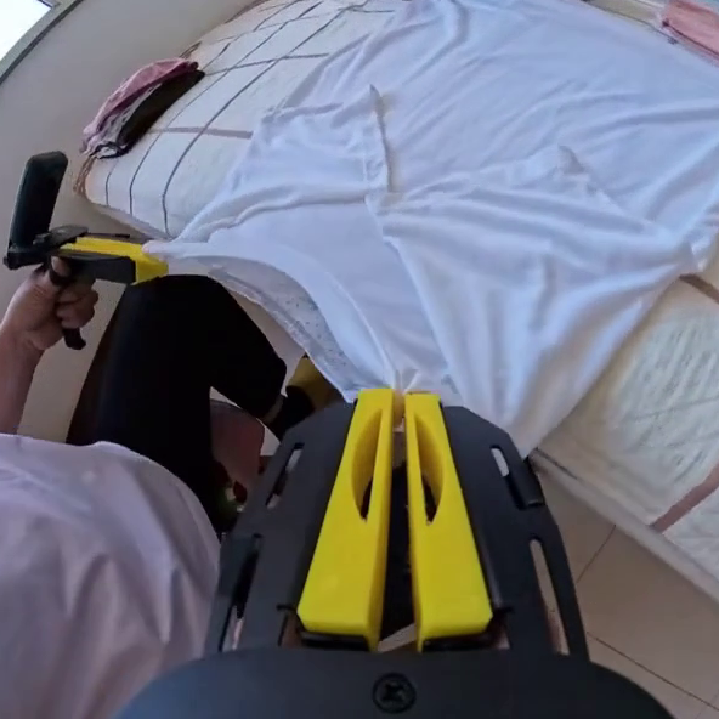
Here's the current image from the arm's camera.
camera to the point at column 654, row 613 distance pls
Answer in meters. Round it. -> Maybe 0.40 m.
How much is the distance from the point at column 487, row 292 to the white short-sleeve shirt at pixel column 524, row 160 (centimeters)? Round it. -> That's roughly 12 cm.
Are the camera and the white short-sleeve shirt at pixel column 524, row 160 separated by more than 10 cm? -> Yep.
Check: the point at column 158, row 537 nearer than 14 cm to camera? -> Nope.
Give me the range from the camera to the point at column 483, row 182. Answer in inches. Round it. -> Approximately 9 in.
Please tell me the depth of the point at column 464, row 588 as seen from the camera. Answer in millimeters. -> It's about 54 mm away.
